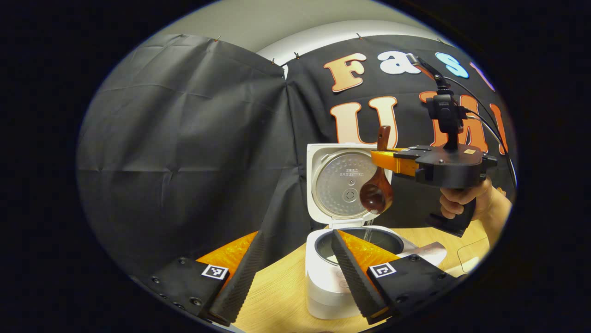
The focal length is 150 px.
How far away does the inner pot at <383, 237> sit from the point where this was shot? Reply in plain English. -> That's 0.290 m.
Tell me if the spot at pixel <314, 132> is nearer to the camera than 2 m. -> yes
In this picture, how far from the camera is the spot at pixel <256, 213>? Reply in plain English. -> Around 0.665 m.
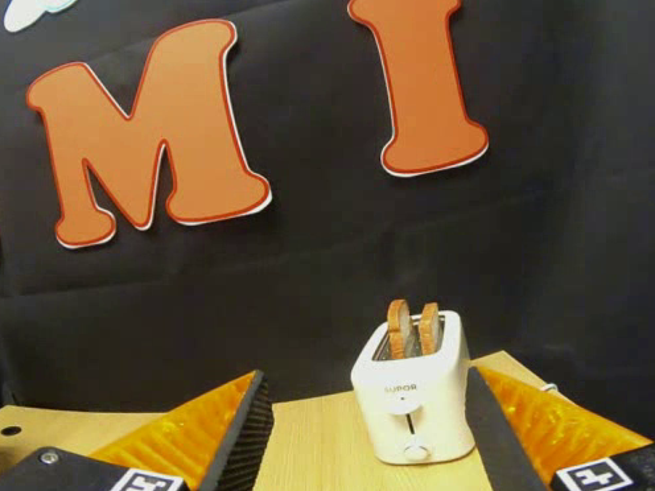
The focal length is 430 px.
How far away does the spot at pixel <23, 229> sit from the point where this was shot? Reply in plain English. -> That's 0.589 m.
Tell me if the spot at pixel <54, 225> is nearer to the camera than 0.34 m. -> no
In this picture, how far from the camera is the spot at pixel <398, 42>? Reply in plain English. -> Around 0.515 m.
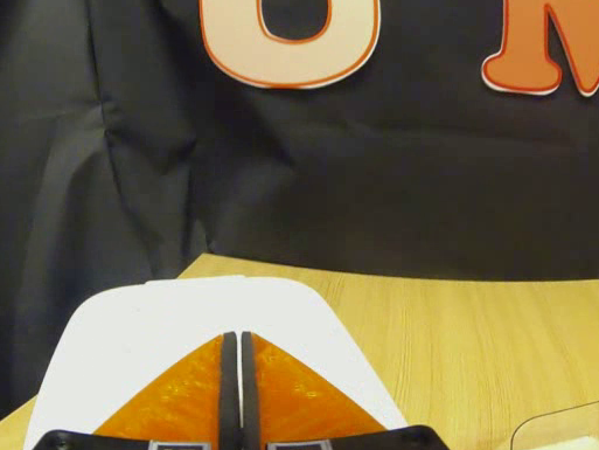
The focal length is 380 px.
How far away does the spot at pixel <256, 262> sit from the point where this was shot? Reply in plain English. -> That's 0.773 m.
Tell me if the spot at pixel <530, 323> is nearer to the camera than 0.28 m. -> no
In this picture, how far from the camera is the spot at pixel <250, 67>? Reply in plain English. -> Around 0.530 m.
